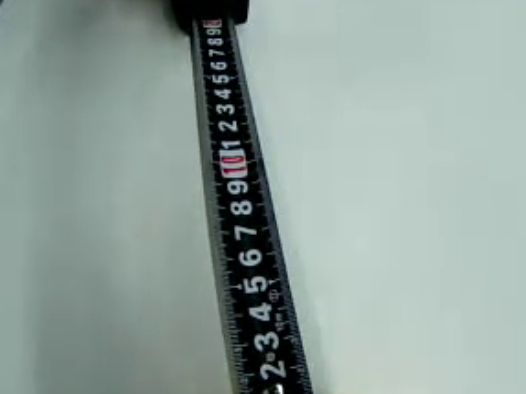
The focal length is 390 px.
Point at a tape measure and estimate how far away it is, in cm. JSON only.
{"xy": [264, 341], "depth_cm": 12.2}
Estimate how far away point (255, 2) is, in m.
0.21
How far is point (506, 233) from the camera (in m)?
0.14
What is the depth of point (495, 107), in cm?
17.0
